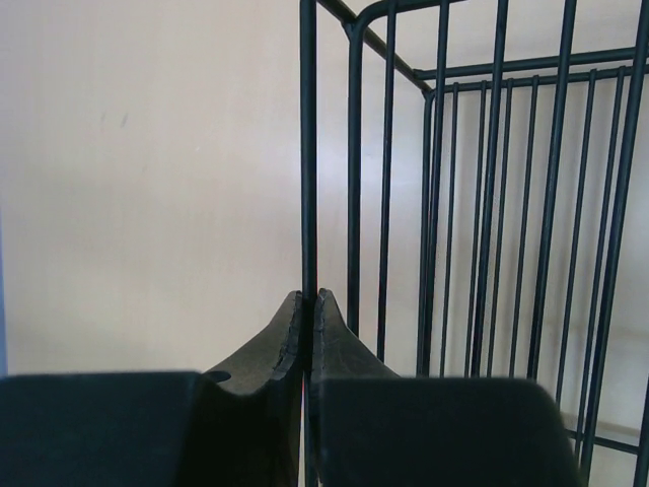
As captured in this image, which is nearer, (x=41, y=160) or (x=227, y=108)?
(x=227, y=108)

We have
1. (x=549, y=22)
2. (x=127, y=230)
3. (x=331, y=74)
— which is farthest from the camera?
(x=127, y=230)

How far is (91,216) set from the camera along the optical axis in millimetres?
451

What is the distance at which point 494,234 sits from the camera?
10.05 inches

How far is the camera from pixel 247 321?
1.199 ft

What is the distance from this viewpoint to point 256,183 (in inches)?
13.25

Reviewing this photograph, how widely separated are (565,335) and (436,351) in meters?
0.083

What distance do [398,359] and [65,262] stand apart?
1.401ft

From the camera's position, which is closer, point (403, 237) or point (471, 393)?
point (471, 393)

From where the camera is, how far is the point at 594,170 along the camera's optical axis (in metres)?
0.225

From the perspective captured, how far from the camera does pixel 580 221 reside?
0.227 metres

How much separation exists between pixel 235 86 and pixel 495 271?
24.8 cm

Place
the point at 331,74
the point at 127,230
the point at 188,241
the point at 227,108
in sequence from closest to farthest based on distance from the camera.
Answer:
the point at 331,74, the point at 227,108, the point at 188,241, the point at 127,230

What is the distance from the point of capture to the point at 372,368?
78 mm

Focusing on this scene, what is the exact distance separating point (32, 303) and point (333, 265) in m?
0.476

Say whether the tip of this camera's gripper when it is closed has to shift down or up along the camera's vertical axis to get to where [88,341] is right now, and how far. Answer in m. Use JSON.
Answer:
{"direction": "down", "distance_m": 0.099}

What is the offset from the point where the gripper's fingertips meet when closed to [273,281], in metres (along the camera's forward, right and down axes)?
(0.196, -0.040, 0.011)

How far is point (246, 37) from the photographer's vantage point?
1.045ft

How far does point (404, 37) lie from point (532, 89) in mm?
90

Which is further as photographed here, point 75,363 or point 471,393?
point 75,363

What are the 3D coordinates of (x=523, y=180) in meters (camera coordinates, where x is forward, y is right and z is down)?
(0.243, 0.120, -0.040)

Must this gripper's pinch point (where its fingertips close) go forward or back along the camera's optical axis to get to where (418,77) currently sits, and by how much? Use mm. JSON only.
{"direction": "forward", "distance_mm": 87}

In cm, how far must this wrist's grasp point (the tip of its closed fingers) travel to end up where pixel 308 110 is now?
6.7

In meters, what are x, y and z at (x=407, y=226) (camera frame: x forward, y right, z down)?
(0.282, 0.057, -0.014)

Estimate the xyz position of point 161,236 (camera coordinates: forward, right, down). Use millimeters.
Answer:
(401, -166, -10)

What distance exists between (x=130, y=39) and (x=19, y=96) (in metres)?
0.210

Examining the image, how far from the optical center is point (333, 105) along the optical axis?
0.294 m
